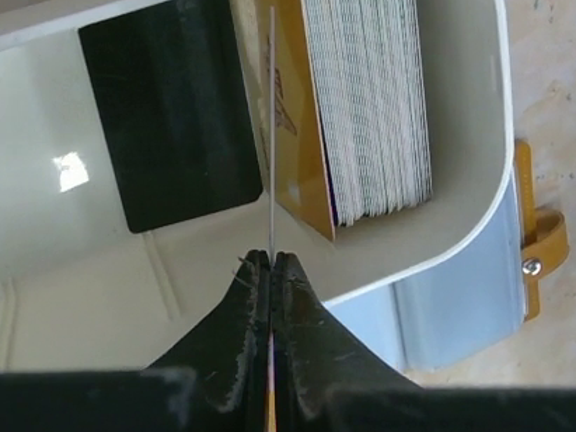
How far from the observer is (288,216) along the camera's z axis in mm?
225

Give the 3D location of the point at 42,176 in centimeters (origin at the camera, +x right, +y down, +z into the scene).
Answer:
(-9.0, -1.5, 21.8)

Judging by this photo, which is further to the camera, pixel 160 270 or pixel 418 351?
pixel 418 351

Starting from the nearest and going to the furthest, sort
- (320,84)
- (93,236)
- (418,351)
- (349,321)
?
(320,84), (93,236), (349,321), (418,351)

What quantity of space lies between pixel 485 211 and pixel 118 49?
135 millimetres

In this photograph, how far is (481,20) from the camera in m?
0.170

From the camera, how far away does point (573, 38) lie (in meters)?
0.276

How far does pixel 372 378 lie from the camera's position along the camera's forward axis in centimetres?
8.1

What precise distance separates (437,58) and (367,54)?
24mm

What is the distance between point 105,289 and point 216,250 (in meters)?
0.044

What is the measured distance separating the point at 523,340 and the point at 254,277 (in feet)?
0.878

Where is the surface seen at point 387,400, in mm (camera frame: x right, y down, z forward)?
(5, 10, 33)

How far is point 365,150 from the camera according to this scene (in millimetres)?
193

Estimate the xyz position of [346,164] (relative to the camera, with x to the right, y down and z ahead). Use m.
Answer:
(0.018, -0.016, 0.192)

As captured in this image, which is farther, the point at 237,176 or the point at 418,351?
the point at 418,351

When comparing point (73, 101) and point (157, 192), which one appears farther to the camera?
point (157, 192)

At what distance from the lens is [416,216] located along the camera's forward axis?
0.676 ft

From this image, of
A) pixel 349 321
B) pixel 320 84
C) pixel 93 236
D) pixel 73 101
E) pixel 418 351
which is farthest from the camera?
pixel 418 351

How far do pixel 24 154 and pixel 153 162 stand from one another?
1.81 inches

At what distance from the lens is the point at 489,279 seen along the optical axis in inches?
11.73

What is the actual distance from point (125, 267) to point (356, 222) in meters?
0.091

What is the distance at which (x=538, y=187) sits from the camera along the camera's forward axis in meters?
0.305

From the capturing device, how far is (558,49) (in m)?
0.276
